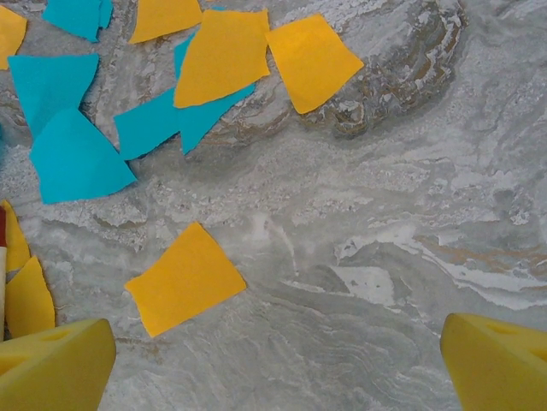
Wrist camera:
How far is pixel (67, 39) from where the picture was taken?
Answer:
25.4 centimetres
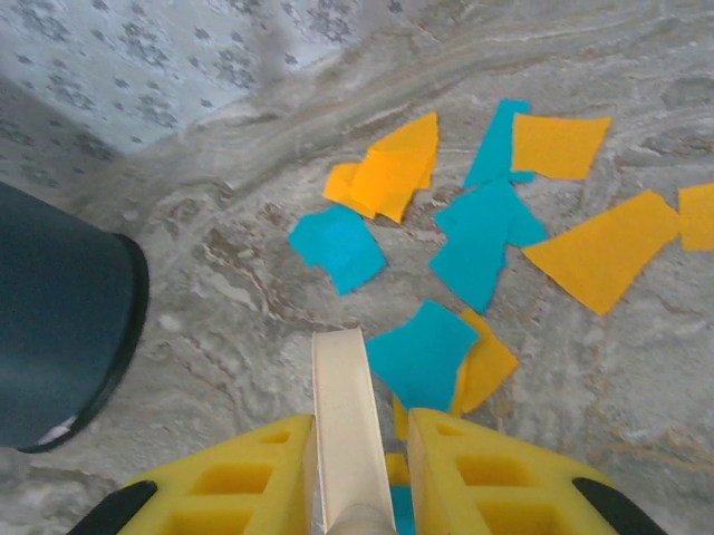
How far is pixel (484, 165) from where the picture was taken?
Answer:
30.2 centimetres
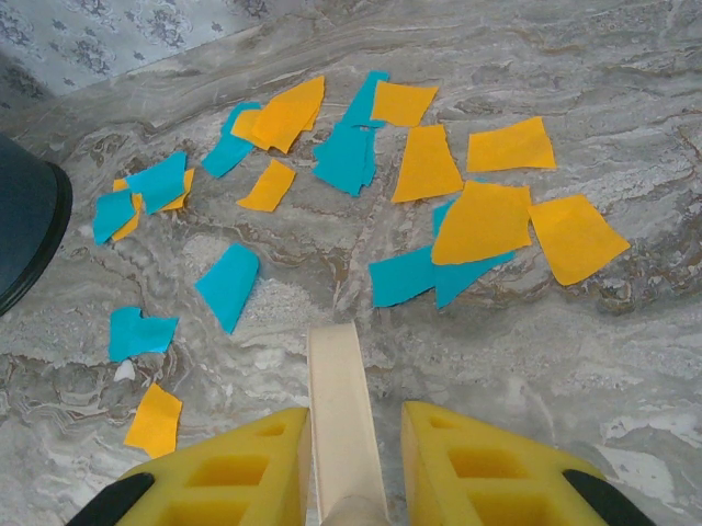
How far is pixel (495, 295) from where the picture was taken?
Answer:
28.4 centimetres
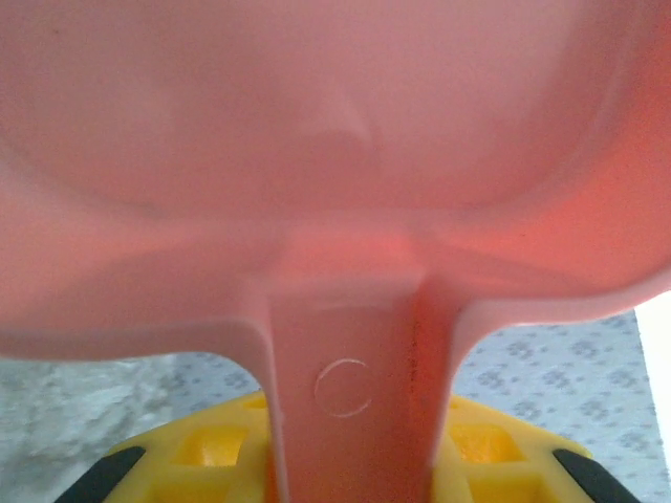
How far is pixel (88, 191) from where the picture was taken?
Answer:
7.9 centimetres
